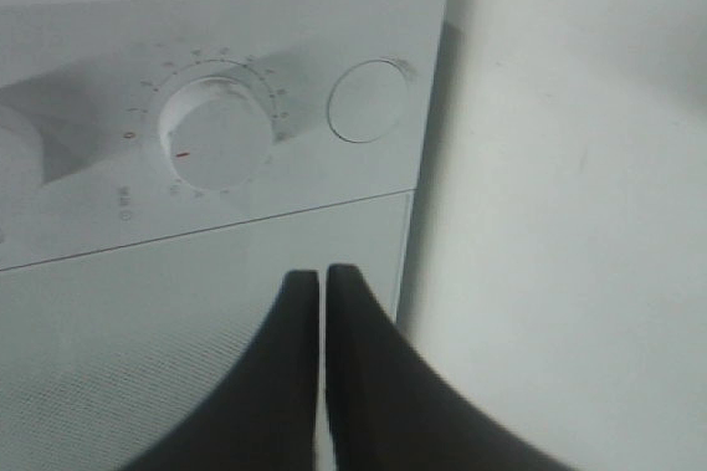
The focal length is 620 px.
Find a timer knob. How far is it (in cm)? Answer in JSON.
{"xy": [216, 131], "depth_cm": 20.6}
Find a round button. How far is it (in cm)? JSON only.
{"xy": [368, 98], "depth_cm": 23.9}
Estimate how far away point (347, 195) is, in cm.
26.0
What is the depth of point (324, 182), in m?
0.252
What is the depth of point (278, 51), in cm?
21.8
